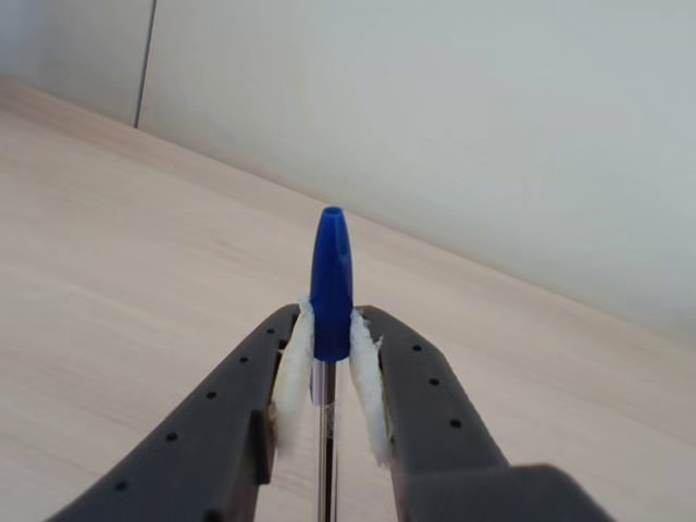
(1) Camera distance of the blue pen located at (330, 284)? No need to be exact. Reply in plain English.
Solution: Relative to the camera, the blue pen located at (330, 284) sits at a depth of 11 cm.
(2) Can you tell how far the spot at (322, 321) is from the camera? No need to be exact. Reply in plain English.
Solution: Along the camera's viewing axis, the spot at (322, 321) is 11 cm out.
(3) From where this photo was taken, how far away is the spot at (197, 443)? No need to be exact. Reply in plain English.
Solution: The camera is separated from the spot at (197, 443) by 6 cm.
(4) Is the spot at (174, 449) farther from the camera than the spot at (330, 303)? Answer yes or no.
Solution: no
